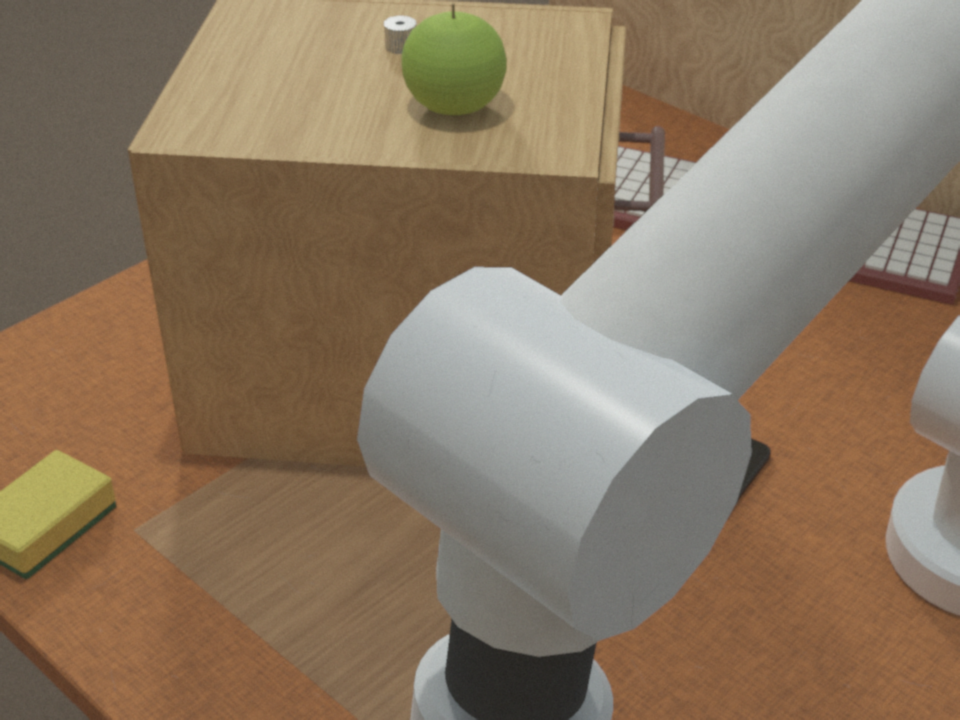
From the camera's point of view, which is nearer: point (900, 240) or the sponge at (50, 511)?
the sponge at (50, 511)
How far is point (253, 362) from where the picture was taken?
105.5 centimetres
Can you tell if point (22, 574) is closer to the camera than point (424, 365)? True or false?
false
